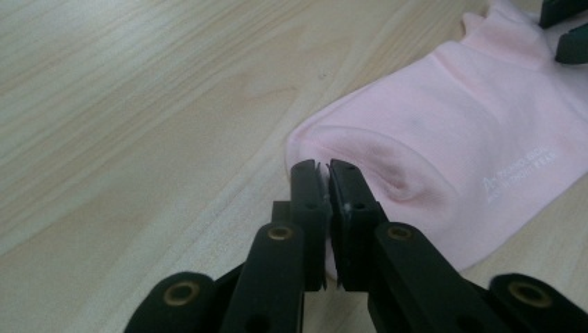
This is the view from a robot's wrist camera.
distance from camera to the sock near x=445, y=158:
0.103 meters.
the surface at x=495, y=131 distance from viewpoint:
0.117 meters.
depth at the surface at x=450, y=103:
0.121 meters.
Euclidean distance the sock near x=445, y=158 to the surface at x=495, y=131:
0.032 meters.
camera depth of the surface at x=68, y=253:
0.101 meters.
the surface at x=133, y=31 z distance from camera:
0.139 meters.
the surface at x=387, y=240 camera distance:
0.067 meters.
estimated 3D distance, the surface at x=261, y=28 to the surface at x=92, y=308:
0.133 meters.
